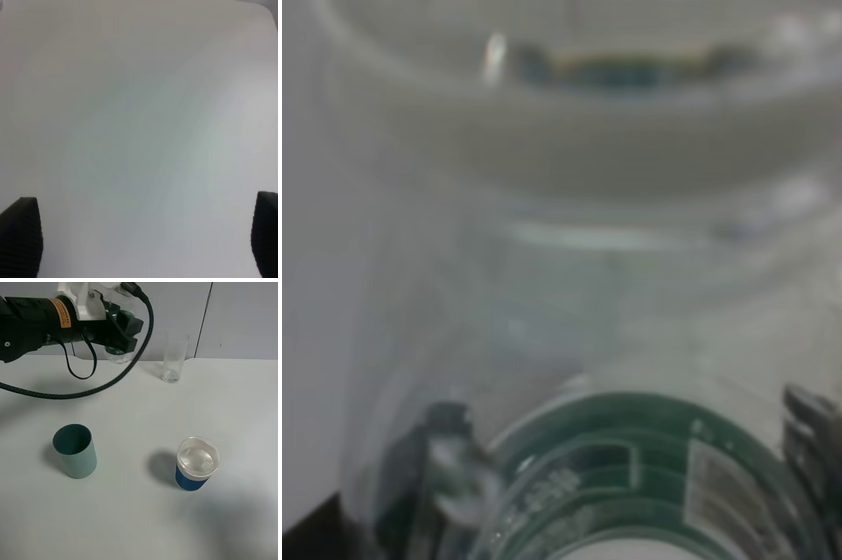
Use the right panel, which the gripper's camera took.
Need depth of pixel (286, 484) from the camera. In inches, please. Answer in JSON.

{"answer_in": 16.1}

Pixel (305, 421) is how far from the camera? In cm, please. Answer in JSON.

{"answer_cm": 40.7}

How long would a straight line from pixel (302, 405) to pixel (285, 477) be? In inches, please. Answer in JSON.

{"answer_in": 1.7}

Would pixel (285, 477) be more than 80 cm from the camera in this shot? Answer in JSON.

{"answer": false}

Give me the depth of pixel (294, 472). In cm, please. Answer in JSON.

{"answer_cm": 40.8}

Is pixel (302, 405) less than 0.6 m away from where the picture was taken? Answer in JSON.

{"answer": true}

